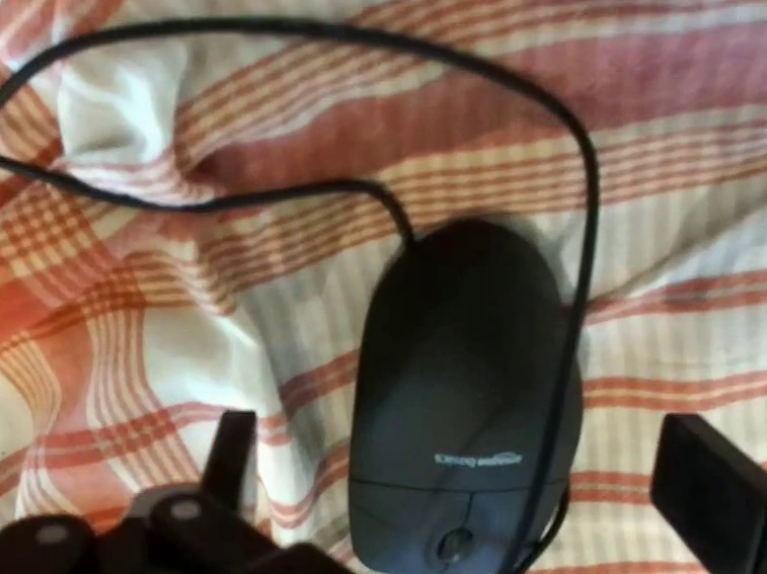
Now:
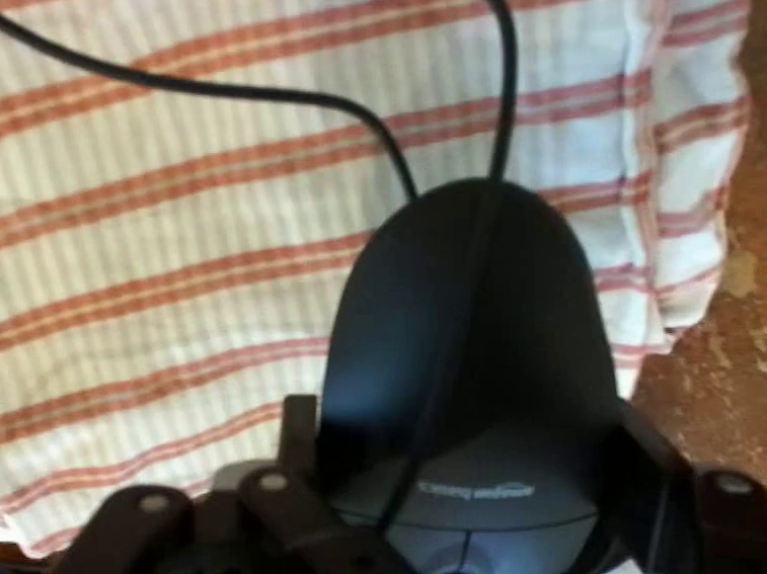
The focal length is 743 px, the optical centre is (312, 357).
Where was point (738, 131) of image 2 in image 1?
out of view
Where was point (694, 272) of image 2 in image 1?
out of view
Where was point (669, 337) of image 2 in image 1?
out of view
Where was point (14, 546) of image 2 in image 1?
out of view
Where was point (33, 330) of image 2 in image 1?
out of view
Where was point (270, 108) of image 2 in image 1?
hidden
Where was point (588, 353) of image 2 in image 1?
moved
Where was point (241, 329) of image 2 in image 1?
out of view
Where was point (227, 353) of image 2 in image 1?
out of view
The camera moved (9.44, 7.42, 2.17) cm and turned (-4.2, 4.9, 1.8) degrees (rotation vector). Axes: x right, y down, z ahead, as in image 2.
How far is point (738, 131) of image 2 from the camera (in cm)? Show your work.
In image 1: out of view, so can't triangulate
Depth by eye ≈ 21.0 cm
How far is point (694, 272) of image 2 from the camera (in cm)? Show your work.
In image 1: out of view, so can't triangulate
Depth by eye ≈ 23.7 cm
